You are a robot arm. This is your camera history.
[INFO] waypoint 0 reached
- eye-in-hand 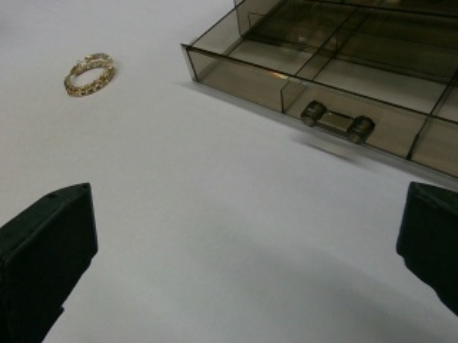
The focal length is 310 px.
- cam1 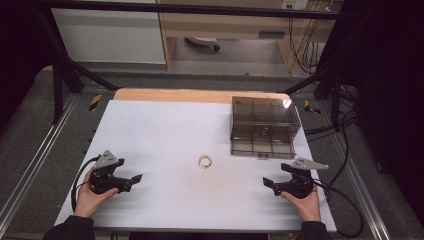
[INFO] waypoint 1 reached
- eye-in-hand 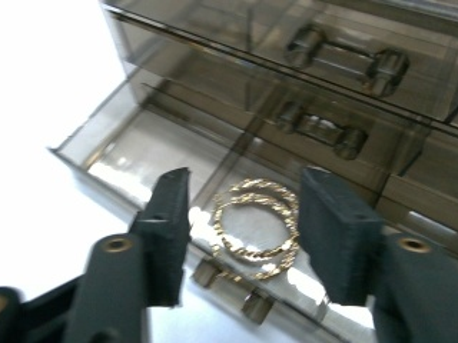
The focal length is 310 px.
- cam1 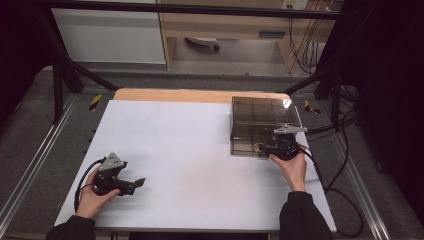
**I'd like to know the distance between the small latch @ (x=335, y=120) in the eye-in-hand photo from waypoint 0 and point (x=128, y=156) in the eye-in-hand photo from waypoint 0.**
12.3cm

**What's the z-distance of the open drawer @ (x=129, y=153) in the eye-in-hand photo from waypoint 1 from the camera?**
18.6cm

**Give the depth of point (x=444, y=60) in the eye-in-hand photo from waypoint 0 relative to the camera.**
19.4cm

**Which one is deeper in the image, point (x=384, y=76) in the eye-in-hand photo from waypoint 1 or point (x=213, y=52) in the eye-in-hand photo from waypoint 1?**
Point (x=213, y=52) in the eye-in-hand photo from waypoint 1

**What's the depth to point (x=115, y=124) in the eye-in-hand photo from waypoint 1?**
18.9cm

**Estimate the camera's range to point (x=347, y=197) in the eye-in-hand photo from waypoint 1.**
8.2cm

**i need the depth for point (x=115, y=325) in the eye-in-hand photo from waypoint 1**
4.7cm

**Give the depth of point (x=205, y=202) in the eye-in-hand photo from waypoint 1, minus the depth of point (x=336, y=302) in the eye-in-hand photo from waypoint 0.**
4.6cm

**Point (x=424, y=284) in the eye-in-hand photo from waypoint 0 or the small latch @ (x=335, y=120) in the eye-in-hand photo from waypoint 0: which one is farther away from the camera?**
The small latch @ (x=335, y=120) in the eye-in-hand photo from waypoint 0

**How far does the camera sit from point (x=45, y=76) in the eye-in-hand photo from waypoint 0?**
27.7cm

